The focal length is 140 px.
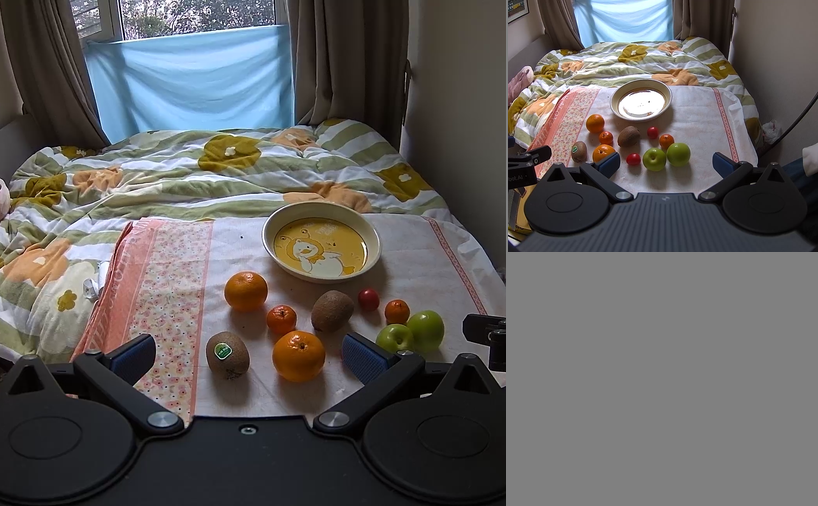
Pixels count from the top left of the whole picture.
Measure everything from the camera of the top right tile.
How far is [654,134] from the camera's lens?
376 mm

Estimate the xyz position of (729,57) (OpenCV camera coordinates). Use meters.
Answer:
(0.700, -0.684, 1.354)

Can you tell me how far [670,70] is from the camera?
0.926 metres

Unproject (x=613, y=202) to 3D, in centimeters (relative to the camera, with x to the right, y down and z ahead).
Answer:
(-2.4, 3.9, 5.7)

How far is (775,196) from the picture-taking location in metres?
0.045

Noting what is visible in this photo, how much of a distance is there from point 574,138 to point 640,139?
0.216m

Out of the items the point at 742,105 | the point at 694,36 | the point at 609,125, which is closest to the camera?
the point at 609,125

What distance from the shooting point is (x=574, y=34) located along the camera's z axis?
1.224 metres

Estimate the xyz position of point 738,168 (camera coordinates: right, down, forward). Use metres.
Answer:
(0.046, 0.031, 0.079)

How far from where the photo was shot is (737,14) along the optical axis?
3.189ft

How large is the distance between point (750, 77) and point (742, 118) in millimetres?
879

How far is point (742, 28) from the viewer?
96.9cm

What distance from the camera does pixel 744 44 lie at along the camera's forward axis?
3.286 ft

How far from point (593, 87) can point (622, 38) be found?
0.937m

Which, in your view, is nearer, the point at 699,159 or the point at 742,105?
the point at 699,159

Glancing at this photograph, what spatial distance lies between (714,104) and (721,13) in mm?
1217

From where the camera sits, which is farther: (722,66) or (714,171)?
(722,66)

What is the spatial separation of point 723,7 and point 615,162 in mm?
1560

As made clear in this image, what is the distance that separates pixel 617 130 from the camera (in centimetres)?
40.9

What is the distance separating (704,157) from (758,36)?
1.035 m

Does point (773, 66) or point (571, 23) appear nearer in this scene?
point (773, 66)

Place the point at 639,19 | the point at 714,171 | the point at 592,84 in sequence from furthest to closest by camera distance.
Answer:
1. the point at 639,19
2. the point at 592,84
3. the point at 714,171

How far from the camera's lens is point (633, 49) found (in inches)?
42.25
